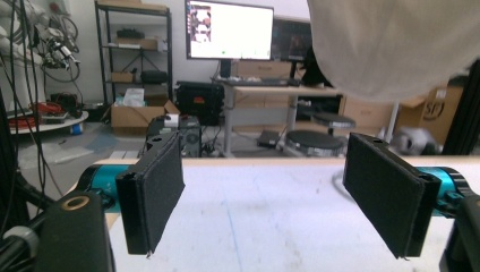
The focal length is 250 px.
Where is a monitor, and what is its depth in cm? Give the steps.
Location: (229, 27)
Edges: (187, 29), (271, 32)
Span in pixels = sqrt((271 - 187)**2 + (32 - 29)**2) = 84 px
Actual span ~ 58.5 cm
Distance = focal length * actual span / span in pixels = 250 * 58.5 / 84 = 174.1 cm
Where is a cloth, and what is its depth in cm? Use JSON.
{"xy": [394, 45], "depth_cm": 23.5}
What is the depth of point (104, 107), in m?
2.718
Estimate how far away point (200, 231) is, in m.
0.274
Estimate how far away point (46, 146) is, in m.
2.017
